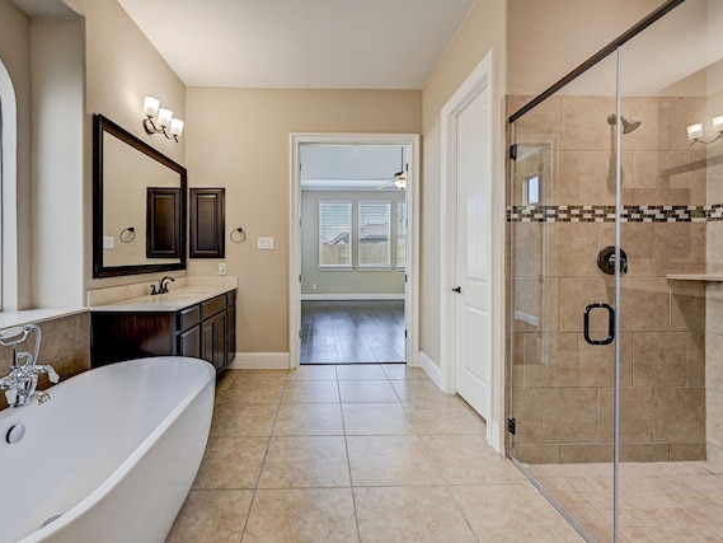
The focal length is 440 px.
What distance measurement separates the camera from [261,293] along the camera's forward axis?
14.4 feet

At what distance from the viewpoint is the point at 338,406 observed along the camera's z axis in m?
3.32

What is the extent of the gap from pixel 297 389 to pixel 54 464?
2.03 metres

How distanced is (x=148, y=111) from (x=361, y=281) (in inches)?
296

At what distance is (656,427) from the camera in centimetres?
226

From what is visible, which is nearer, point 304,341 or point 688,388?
point 688,388

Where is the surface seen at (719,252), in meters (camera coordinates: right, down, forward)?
(1.72, -0.09, 2.13)

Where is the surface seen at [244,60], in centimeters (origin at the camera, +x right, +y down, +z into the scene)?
(-99, -178, 373)

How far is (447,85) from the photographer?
3.55 meters

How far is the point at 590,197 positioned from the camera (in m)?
2.28

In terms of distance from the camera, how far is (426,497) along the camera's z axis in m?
2.09

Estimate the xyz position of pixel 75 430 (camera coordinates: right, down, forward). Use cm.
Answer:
(-131, 73, 202)

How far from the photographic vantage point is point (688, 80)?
86.8 inches

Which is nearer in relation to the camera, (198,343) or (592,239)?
(592,239)

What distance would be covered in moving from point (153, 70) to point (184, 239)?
147 cm

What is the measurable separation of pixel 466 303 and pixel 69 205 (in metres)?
2.66

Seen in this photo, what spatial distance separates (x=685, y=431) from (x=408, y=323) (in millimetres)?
2584

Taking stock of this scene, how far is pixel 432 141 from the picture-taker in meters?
4.04

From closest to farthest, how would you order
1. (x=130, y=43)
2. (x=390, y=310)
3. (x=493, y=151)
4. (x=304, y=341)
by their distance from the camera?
(x=493, y=151), (x=130, y=43), (x=304, y=341), (x=390, y=310)

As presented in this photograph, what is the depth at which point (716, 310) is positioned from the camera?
2.16m

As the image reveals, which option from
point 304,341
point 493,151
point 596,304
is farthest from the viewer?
point 304,341

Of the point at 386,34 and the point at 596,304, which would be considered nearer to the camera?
the point at 596,304

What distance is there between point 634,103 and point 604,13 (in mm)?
698
